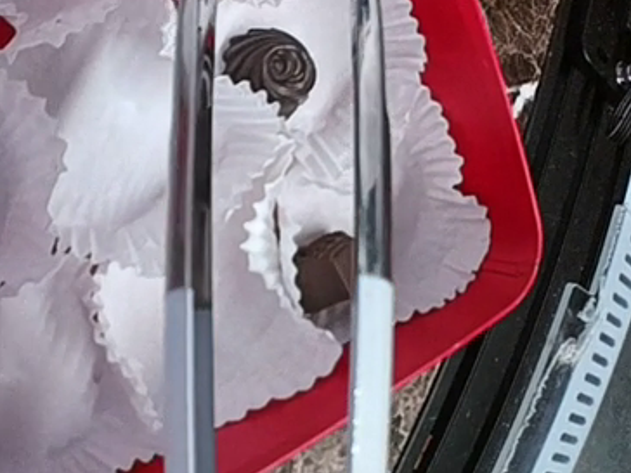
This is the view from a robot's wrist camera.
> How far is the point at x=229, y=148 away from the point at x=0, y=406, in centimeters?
9.4
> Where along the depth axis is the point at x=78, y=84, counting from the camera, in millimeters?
142
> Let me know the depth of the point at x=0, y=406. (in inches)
5.4
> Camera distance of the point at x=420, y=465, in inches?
9.2
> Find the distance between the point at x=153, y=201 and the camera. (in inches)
6.5
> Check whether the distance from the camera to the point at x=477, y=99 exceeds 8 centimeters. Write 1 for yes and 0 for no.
1
